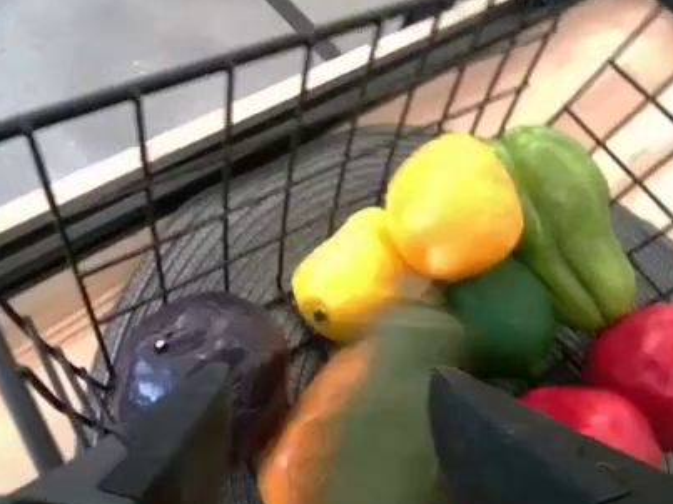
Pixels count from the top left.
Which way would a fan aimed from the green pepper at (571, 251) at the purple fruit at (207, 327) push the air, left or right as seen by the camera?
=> left
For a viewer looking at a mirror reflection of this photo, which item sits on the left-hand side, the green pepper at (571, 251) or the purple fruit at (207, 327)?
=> the green pepper
